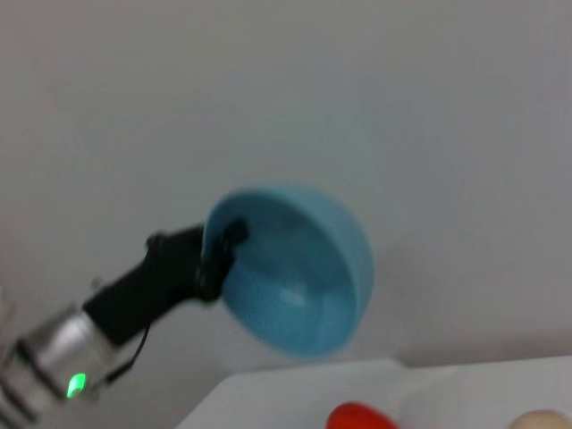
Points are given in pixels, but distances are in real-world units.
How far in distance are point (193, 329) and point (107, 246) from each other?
196 millimetres

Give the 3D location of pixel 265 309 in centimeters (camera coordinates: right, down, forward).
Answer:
(-2.3, 8.2, 47.3)

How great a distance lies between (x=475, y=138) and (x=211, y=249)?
0.242 m

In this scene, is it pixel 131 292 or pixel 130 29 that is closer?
pixel 131 292

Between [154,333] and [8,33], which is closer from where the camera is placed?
[8,33]

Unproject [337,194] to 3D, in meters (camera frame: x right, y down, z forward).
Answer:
(0.049, -0.023, 0.579)

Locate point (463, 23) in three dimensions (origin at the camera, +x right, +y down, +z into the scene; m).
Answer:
(0.133, -0.149, 0.424)

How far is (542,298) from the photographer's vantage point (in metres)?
0.499

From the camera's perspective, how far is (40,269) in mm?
1073

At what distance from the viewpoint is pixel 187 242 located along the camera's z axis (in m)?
0.447

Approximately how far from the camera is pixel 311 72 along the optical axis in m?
0.522

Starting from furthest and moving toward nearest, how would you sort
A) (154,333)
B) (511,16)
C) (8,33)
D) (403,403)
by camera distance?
(154,333) → (8,33) → (403,403) → (511,16)

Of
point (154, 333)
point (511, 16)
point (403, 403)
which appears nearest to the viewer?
point (511, 16)

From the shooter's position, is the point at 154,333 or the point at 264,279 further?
the point at 154,333

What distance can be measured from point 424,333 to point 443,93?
0.278 metres

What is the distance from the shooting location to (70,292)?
1.057 metres

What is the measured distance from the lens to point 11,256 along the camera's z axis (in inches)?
44.08

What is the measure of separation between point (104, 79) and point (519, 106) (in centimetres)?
49.5

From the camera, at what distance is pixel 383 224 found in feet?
1.846

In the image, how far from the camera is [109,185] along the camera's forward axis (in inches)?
31.54

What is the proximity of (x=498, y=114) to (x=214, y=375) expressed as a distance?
2.215ft

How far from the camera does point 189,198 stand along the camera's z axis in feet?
2.367

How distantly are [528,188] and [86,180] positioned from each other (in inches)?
24.75
